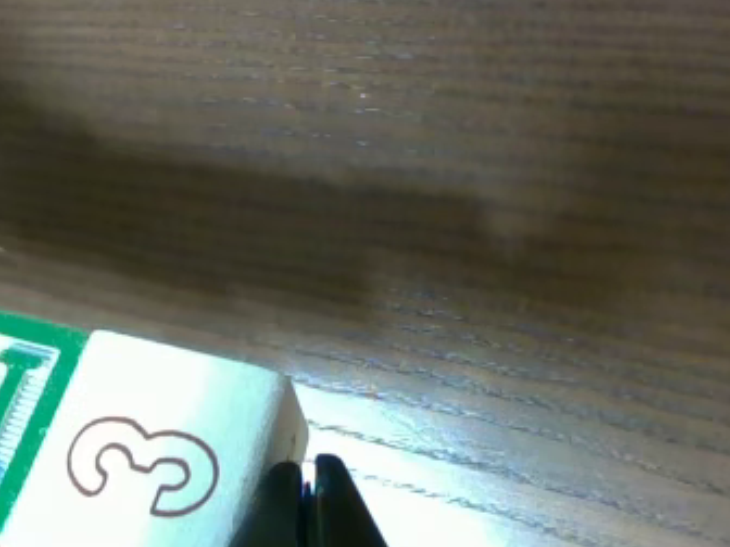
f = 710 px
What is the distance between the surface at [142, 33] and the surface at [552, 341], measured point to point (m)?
~0.11 metres
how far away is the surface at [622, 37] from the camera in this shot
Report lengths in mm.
The camera is 140 millimetres from the surface at [622, 37].
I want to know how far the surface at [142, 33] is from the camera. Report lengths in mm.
Approximately 158 millimetres.
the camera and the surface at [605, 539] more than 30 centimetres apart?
Nope
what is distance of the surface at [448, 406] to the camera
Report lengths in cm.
Approximately 15 centimetres.
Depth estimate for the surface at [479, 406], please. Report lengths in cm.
15 centimetres from the camera.
